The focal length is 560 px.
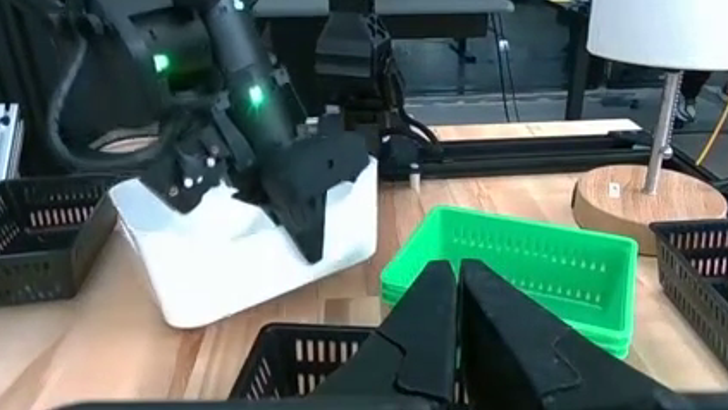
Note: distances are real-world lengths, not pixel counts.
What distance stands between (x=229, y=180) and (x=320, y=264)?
0.110 m

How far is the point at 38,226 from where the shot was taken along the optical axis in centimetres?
58.2

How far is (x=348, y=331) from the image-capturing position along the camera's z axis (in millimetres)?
336

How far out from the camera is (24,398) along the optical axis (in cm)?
38.4

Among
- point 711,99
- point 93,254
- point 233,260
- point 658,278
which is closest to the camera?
point 233,260

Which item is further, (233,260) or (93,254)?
(93,254)

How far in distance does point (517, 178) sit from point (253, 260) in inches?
14.31

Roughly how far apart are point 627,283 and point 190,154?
27.9cm

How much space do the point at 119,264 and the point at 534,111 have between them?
3.002 m

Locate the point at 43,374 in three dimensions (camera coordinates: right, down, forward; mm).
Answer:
(-219, 116, 402)

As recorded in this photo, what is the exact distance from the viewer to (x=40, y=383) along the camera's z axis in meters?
0.396

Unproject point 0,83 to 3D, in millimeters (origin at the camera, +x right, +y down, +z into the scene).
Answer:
(-380, -128, 607)

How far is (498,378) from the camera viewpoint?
0.245 feet

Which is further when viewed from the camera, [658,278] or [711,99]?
[711,99]

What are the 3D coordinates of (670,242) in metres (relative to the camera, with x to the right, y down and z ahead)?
(0.247, 0.030, 0.432)

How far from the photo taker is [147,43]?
308 millimetres

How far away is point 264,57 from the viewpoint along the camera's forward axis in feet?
1.137

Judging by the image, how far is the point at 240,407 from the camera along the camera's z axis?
1.45 inches

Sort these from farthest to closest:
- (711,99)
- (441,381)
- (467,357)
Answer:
(711,99), (467,357), (441,381)

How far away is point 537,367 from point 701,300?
390 millimetres

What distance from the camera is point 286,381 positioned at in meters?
0.353
